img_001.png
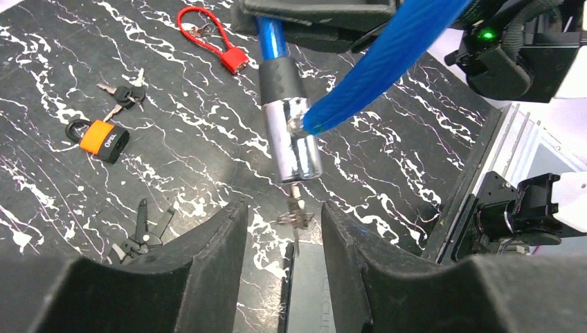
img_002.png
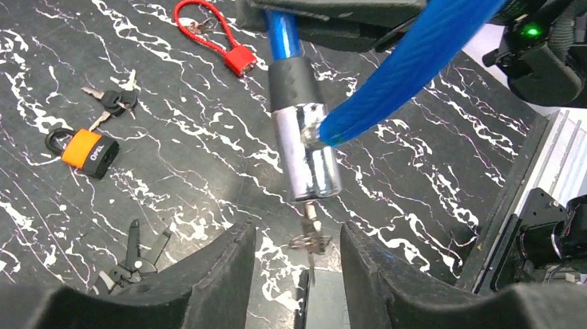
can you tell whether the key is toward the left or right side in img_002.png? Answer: left
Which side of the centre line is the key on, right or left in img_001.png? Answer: left
